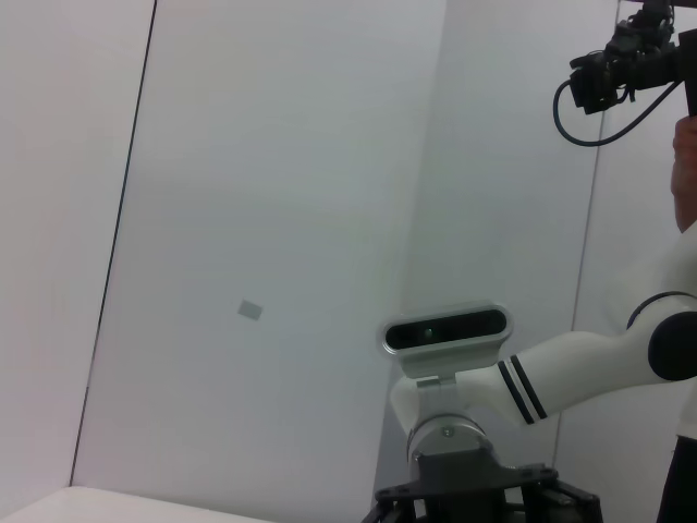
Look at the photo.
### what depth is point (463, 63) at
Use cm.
Approximately 94.4 cm.

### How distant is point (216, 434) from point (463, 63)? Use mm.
They're about 605 mm apart.

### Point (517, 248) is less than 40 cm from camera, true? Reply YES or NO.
NO

